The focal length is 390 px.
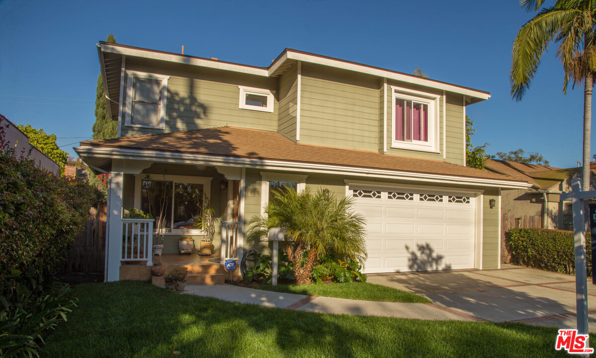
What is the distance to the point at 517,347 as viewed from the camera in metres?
4.47

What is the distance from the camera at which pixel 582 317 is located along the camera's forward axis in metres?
4.09

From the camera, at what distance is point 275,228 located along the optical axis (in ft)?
25.9

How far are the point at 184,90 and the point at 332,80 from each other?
4.11 m

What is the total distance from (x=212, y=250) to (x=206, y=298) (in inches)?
174

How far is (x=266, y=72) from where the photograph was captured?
11.2 m

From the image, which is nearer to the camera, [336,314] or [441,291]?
[336,314]

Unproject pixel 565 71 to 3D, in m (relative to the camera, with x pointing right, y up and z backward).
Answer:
(7.91, 3.18, -11.59)

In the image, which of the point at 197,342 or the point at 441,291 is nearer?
the point at 197,342

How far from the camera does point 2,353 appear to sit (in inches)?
129

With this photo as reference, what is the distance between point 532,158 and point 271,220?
45722 millimetres

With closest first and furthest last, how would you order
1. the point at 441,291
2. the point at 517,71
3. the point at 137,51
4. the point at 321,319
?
the point at 321,319 → the point at 441,291 → the point at 137,51 → the point at 517,71

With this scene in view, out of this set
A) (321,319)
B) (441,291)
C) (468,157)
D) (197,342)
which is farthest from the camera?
(468,157)

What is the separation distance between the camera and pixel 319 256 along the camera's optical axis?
333 inches

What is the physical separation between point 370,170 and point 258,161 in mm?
2740

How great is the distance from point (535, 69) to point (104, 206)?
12943 millimetres

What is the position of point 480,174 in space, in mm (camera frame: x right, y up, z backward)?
(5323, 138, -11430)

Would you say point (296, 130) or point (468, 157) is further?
point (468, 157)

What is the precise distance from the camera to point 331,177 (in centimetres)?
969

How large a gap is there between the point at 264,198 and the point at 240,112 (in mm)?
3312

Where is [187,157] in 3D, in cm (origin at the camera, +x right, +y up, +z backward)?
(-219, 42, -776)

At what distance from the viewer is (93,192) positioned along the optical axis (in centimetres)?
1188

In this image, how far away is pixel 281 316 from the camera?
5.31 m
